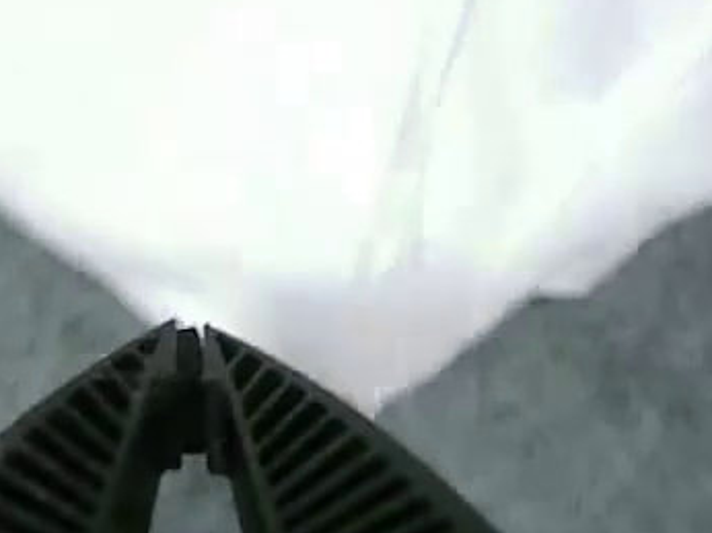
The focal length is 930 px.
Operator: camera to the white shirt seen at (237,15) distance pls
A. 8.1 cm B. 15.8 cm
Robot: B
Operator: Report the depth value at the spot at pixel (268,258).
A. 10.8 cm B. 16.7 cm
Robot: B
Operator: depth of the spot at pixel (334,295)
A. 44.9 cm B. 16.7 cm C. 10.2 cm D. 27.4 cm
Robot: B
Operator: So how far away from us is the spot at pixel (25,338) in this picture?
A. 10.8 cm B. 6.5 cm C. 17.9 cm
Robot: C
Operator: Report the depth value at the spot at pixel (15,439).
A. 6.1 cm B. 3.6 cm C. 10.2 cm
Robot: C
Operator: How far into the scene is the spot at pixel (466,138), counting from the camera?
A. 16.5 cm B. 11.5 cm
Robot: A
Operator: For this image, determine the depth of the spot at pixel (606,87).
A. 34.1 cm B. 16.2 cm
Robot: B
Operator: How far does the spot at pixel (488,68) lie from the point of view of this shot?
A. 16.2 cm B. 9.4 cm
Robot: A
